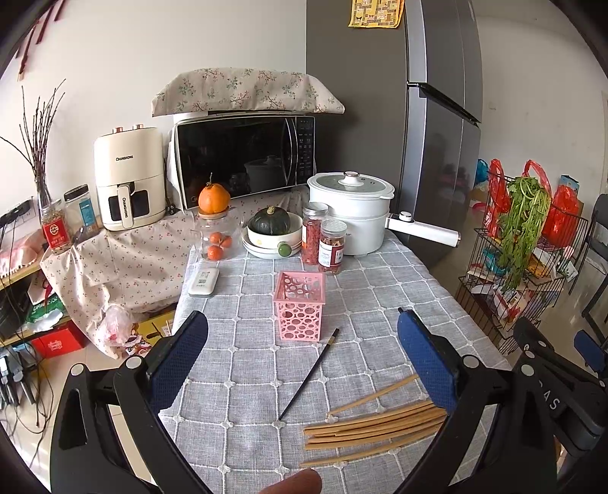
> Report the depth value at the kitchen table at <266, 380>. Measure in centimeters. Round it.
I'd say 31 cm.
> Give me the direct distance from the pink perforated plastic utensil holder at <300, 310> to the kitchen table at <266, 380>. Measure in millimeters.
Roughly 125 mm.
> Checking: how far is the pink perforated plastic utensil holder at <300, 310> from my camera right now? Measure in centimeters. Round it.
Roughly 35 cm.
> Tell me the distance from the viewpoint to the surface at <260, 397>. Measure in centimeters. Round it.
Around 29 cm.
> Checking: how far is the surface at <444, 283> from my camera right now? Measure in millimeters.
That's 992 mm.
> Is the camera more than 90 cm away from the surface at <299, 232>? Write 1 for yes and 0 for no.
0
